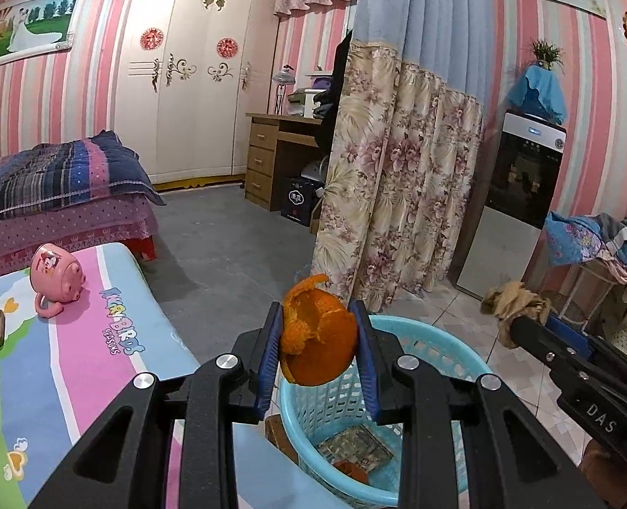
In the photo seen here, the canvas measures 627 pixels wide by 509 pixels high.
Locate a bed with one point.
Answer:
(41, 194)

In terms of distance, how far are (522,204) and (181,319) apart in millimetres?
1607

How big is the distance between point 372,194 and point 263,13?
269.1 cm

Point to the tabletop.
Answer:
(59, 374)

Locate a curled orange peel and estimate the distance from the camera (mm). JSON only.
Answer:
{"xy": [316, 338], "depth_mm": 98}

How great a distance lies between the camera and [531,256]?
3.542ft

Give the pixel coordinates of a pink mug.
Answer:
[55,277]

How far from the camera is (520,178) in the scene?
3.435 ft

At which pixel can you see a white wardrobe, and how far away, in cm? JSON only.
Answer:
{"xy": [190, 77], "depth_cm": 190.5}

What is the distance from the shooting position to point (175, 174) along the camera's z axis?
224.7 cm

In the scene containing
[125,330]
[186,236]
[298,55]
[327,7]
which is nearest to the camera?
[125,330]

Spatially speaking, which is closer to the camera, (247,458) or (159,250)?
(247,458)

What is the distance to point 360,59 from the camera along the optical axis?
57.6 cm

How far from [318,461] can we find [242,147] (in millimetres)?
2829

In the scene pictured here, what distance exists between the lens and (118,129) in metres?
1.686

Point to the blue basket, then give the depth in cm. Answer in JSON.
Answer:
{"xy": [442, 347], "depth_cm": 32.9}

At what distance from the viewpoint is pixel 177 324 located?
3.056 feet

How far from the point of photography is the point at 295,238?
174.2cm

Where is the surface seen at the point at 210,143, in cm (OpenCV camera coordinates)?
(-97.7, -103.7, 235.2)

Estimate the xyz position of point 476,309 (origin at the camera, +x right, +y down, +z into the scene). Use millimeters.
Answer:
(844, 296, 1257)

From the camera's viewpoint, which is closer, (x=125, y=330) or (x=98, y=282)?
(x=125, y=330)

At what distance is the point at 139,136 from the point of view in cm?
184.6

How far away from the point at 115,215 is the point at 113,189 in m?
0.101
